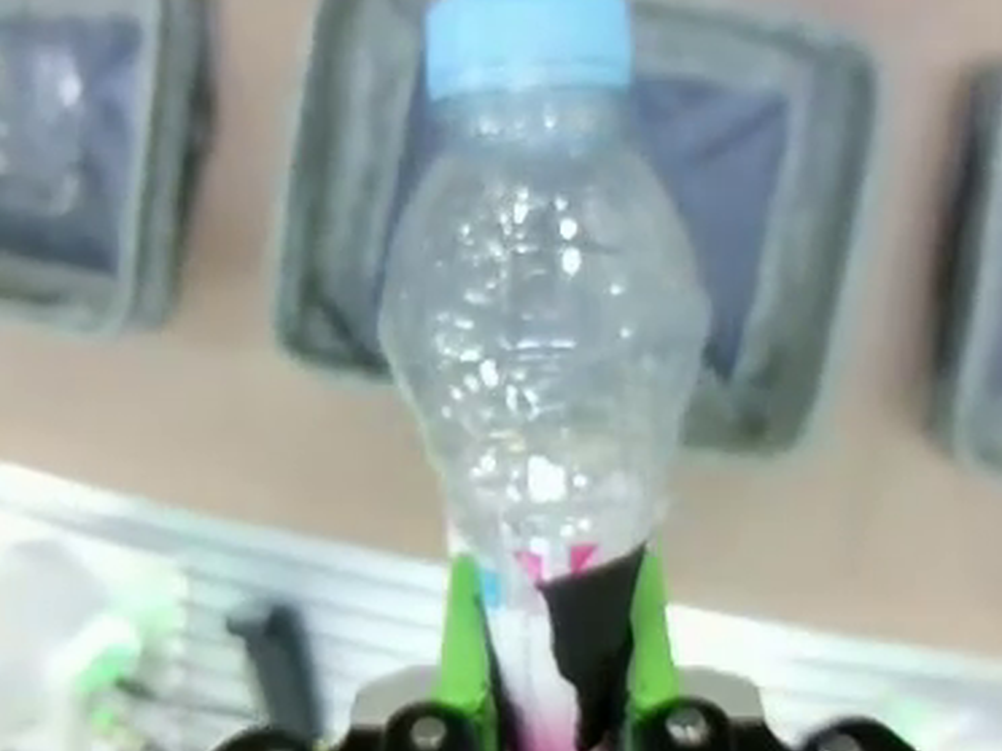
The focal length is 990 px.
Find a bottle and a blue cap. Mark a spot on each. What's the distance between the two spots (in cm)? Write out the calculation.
Bottle: pixel (548, 308), depth: about 13.0 cm
Blue cap: pixel (505, 33), depth: about 13.3 cm
Difference across the image: about 3.9 cm
Depth difference = 13.3 - 13.0 = 0.3 cm
Straight-line distance = sqrt(difference across the image^2 + depth difference^2) = sqrt(3.9^2 + 0.3^2) = 3.9 cm
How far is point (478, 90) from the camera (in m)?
0.137
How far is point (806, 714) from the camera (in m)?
0.734
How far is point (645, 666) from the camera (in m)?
0.124
